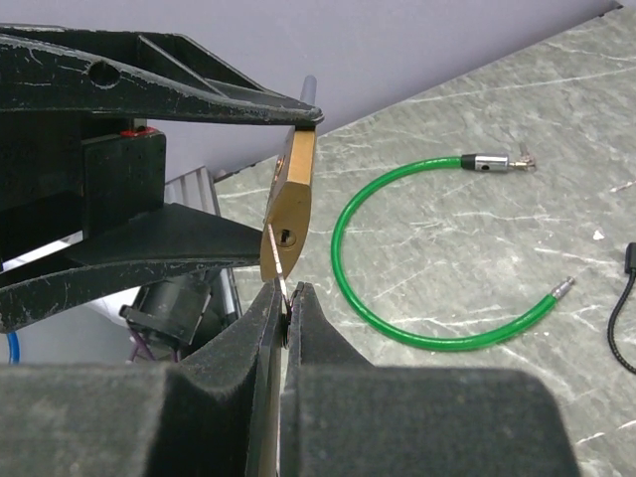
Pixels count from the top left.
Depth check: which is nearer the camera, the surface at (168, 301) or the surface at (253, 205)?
the surface at (168, 301)
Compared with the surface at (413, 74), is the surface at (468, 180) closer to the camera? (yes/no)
yes
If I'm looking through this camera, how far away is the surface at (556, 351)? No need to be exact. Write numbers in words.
forty-five centimetres
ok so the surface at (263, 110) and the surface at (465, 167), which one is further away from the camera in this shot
the surface at (465, 167)
